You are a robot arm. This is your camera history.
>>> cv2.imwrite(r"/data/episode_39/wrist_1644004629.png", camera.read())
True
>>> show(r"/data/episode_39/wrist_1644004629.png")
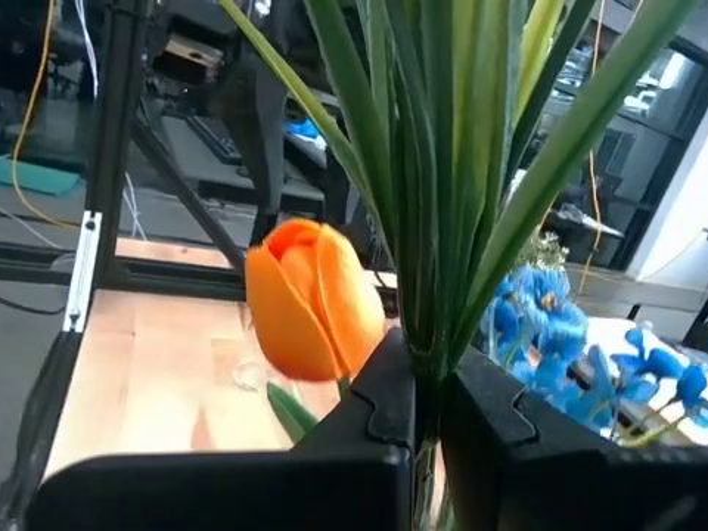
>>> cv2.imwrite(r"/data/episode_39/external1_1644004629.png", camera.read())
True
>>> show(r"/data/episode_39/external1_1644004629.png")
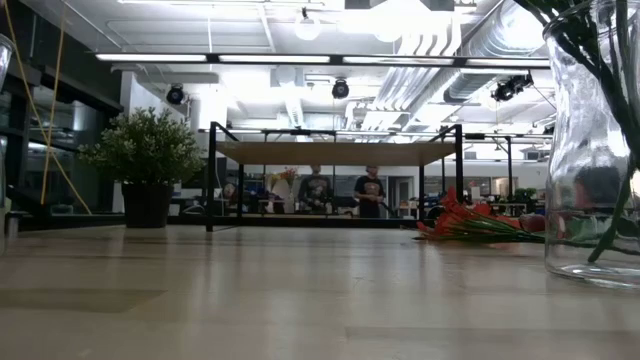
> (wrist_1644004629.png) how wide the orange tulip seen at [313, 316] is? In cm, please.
3.3cm
